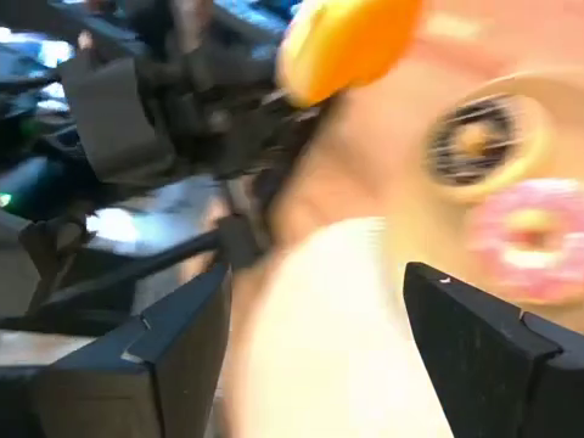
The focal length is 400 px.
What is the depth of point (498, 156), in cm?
28.4
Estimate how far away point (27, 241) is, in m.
0.175
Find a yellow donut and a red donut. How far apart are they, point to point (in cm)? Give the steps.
Yellow donut: pixel (321, 60), depth ≈ 20.1 cm
Red donut: pixel (543, 235), depth ≈ 25.1 cm
Gap in the image plane ≈ 17.2 cm
Depth gap = 25.1 - 20.1 = 5.0 cm
Straight-line distance = sqrt(gap in the image plane^2 + depth gap^2) = sqrt(17.2^2 + 5.0^2) = 17.9 cm
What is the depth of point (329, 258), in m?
0.453
